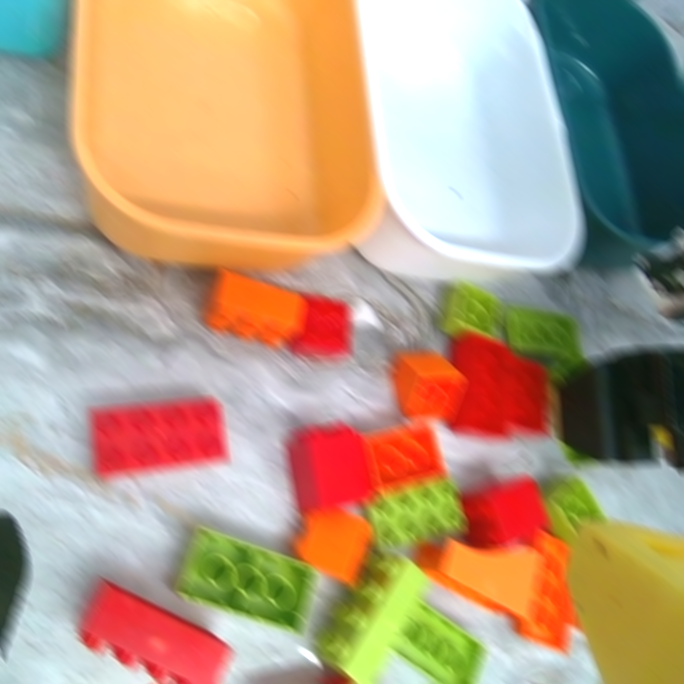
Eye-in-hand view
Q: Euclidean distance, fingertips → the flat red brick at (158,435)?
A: Approximately 18.8cm.
